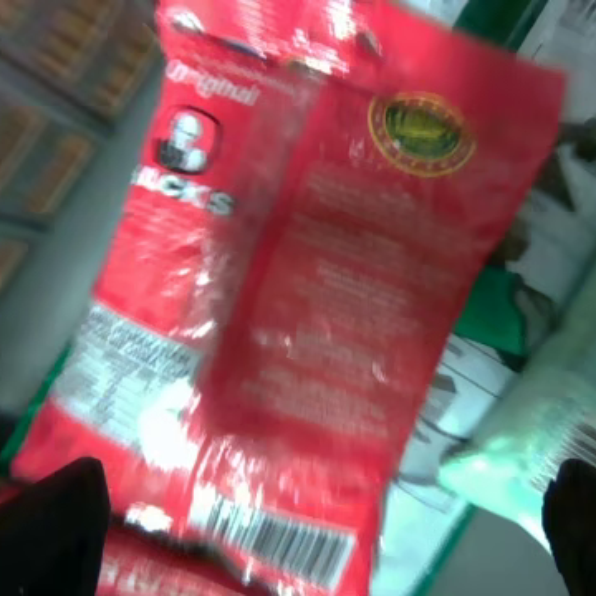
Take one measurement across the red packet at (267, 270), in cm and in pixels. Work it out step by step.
True span ≈ 9.0 cm
Endpoints: (124, 211), (444, 343)
Span in pixels = √((444 - 124)² + (343 - 211)²) = 346 px
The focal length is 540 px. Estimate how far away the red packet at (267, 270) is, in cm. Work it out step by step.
Distance from the camera = focal length × true span / span in pixels = 540 × 9.0 / 346 = 14.0 cm
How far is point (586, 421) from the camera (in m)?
0.142
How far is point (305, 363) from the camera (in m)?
0.134
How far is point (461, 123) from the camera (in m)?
0.135
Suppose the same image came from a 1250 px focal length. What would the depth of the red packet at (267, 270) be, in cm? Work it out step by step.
Distance from the camera = focal length × true span / span in pixels = 1250 × 9.0 / 346 = 32.5 cm
